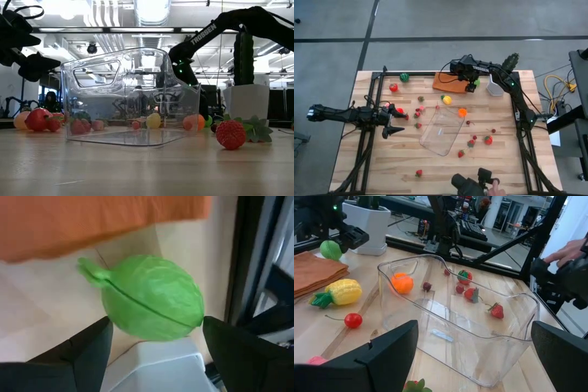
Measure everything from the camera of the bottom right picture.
### Fingertips to the round green fruit @ (330, 249), what's the distance, in cm? Reply in plain English.
Measured at the fingertips, my distance to the round green fruit @ (330, 249) is 43.0cm.

